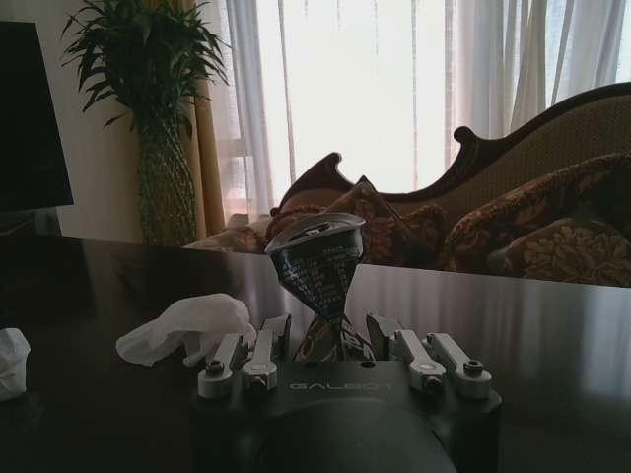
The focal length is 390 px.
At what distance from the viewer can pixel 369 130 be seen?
88.21 inches

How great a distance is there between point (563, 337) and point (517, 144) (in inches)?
52.83

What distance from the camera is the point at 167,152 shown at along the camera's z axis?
6.576 ft

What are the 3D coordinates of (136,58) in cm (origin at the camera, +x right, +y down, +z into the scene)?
(-81.7, -85.0, 179.2)

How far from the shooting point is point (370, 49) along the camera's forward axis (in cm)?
212.9

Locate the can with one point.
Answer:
(316, 265)

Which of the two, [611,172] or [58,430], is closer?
[58,430]

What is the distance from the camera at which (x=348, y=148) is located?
2.319 m

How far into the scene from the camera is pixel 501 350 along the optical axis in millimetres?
267

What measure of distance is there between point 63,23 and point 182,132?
0.987 metres

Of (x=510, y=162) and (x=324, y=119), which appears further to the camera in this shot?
(x=324, y=119)

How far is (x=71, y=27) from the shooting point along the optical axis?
2261 millimetres

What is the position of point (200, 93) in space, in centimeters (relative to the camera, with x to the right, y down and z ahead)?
(-63.7, -84.8, 221.7)

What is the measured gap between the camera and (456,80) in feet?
6.493

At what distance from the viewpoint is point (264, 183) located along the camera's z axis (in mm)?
2641

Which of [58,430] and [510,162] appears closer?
[58,430]

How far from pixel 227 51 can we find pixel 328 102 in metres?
0.803

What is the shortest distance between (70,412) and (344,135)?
2.236 metres

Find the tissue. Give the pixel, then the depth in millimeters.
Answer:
(186, 326), 253 millimeters
